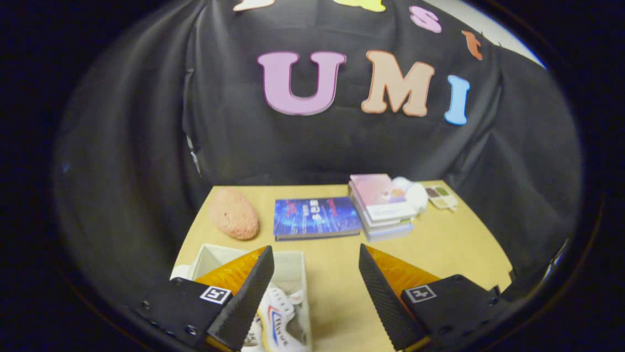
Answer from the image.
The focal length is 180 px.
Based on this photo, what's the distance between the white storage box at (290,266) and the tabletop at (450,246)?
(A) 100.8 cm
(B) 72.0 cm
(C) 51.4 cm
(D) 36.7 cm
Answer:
C
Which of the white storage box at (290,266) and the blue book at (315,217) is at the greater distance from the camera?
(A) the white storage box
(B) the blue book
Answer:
B
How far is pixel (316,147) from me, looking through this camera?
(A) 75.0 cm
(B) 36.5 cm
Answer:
A
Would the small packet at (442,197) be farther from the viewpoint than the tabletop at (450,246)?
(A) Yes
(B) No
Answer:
A
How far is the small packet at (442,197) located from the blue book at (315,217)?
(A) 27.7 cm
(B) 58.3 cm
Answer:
B
